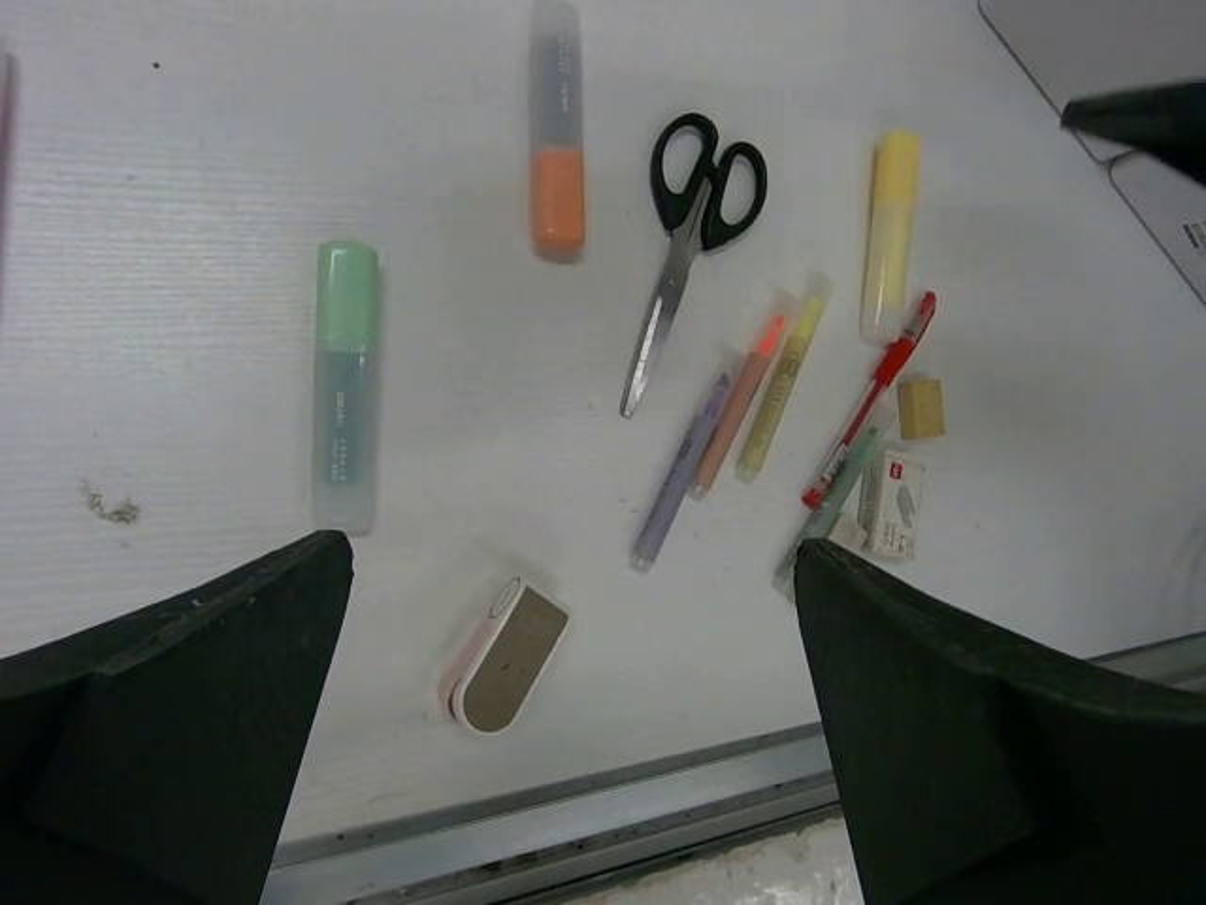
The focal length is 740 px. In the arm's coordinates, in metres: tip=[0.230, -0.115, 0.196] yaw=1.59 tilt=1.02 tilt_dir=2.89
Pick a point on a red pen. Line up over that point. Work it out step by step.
Red pen: pixel (897, 353)
Spot straight below the gripper: (416, 534)
Offset right in the picture ≈ 0.260 m
Offset up in the picture ≈ 0.100 m
Picture right, in the arm's axes = (cos(yaw), sin(yaw)) = (cos(1.59), sin(1.59)) = (-0.019, 1.000)
Picture up, in the arm's axes = (-sin(yaw), cos(yaw)) = (-1.000, -0.019)
Move = offset right × picture right + offset up × picture up = 0.260 × (-0.019, 1.000) + 0.100 × (-1.000, -0.019) = (-0.105, 0.258) m
Goal = tip + move = (0.230, -0.115) + (-0.105, 0.258) = (0.125, 0.143) m
Distance to move = √((-0.105)² + 0.258²) = 0.279 m
Lined up before the move (within 0.02 m)? 0.279 ≥ 0.02, so no
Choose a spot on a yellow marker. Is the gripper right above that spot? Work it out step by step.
Yellow marker: pixel (798, 344)
Spot straight below the gripper: (416, 534)
Offset right in the picture ≈ 0.192 m
Offset up in the picture ≈ 0.098 m
Picture right, in the arm's axes = (cos(yaw), sin(yaw)) = (cos(1.59), sin(1.59)) = (-0.019, 1.000)
Picture up, in the arm's axes = (-sin(yaw), cos(yaw)) = (-1.000, -0.019)
Move = offset right × picture right + offset up × picture up = 0.192 × (-0.019, 1.000) + 0.098 × (-1.000, -0.019) = (-0.102, 0.190) m
Goal = tip + move = (0.230, -0.115) + (-0.102, 0.190) = (0.128, 0.075) m
Distance to move = √((-0.102)² + 0.190²) = 0.216 m
Lined up (within 0.02 m)? 0.216 ≥ 0.02, so no
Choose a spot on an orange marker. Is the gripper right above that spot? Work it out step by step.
Orange marker: pixel (558, 168)
Spot straight below the gripper: (416, 534)
Offset right in the picture ≈ 0.056 m
Offset up in the picture ≈ 0.164 m
Picture right, in the arm's axes = (cos(yaw), sin(yaw)) = (cos(1.59), sin(1.59)) = (-0.019, 1.000)
Picture up, in the arm's axes = (-sin(yaw), cos(yaw)) = (-1.000, -0.019)
Move = offset right × picture right + offset up × picture up = 0.056 × (-0.019, 1.000) + 0.164 × (-1.000, -0.019) = (-0.165, 0.053) m
Goal = tip + move = (0.230, -0.115) + (-0.165, 0.053) = (0.065, -0.062) m
Distance to move = √((-0.165)² + 0.053²) = 0.173 m
Lined up (within 0.02 m)? 0.173 ≥ 0.02, so no
